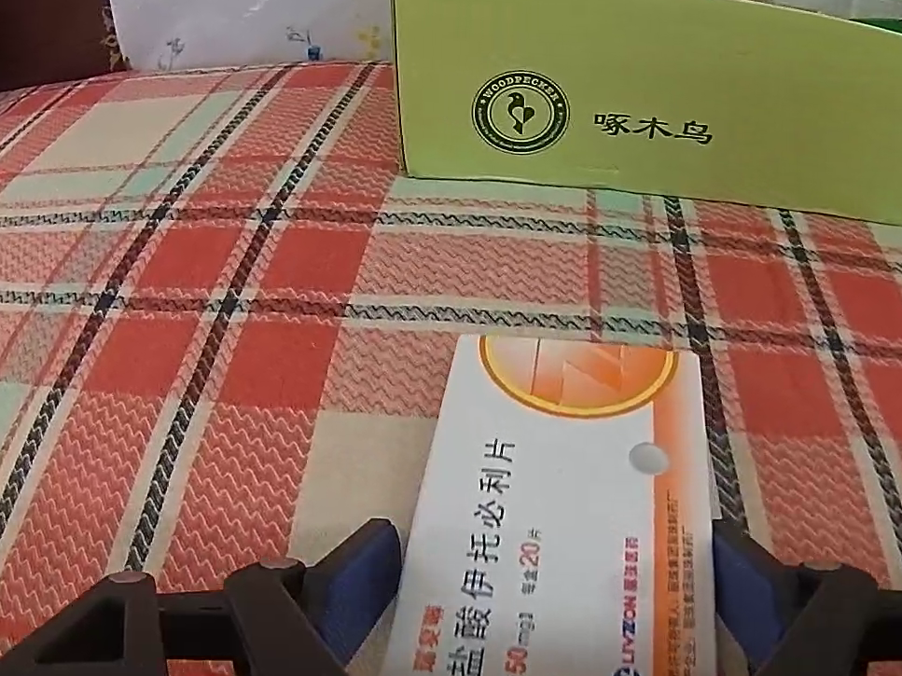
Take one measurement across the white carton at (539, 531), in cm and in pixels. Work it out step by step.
True size: about 6.4 cm
Edges: (407, 534), (711, 528)
Apparent size = sqrt((711 - 407)^2 + (534 - 528)^2) = 304 px
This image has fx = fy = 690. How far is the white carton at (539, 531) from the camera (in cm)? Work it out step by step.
Depth = focal length * true size / apparent size = 690 * 6.4 / 304 = 14.5 cm
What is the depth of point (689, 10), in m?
0.213
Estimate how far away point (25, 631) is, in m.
0.127
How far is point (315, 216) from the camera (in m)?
0.244
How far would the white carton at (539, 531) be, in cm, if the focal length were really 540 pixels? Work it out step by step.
Depth = focal length * true size / apparent size = 540 * 6.4 / 304 = 11.4 cm
